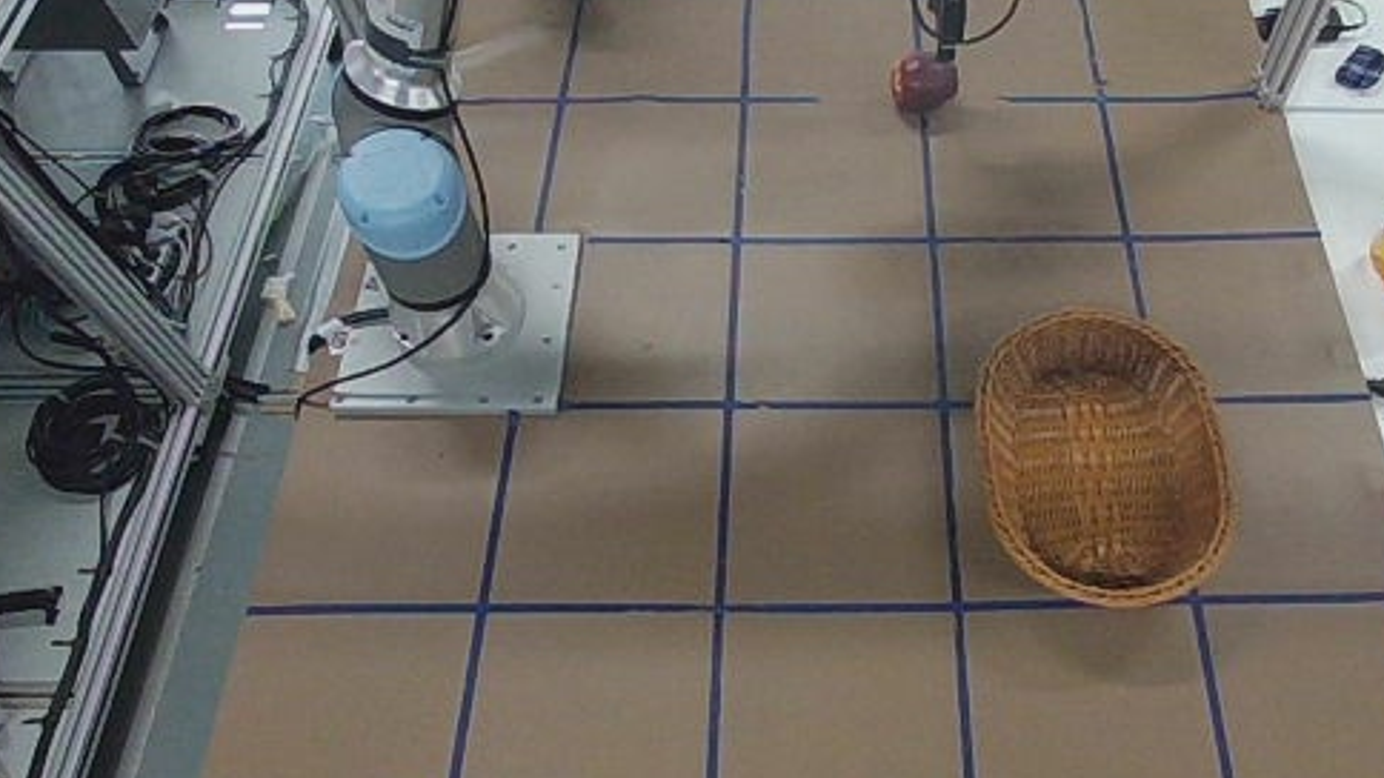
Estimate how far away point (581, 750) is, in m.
0.996
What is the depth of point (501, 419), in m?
1.178
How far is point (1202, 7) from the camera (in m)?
1.505
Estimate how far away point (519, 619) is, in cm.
105.6
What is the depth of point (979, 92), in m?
1.416
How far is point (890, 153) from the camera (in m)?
1.371
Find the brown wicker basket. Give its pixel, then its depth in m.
(1108, 456), 1.119 m
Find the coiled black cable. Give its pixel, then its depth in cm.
(98, 436), 198.9 cm
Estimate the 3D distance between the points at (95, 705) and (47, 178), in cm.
82.1
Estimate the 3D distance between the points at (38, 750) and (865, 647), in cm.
142.3
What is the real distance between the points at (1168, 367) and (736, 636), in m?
0.539
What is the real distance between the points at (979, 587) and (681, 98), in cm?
78.9
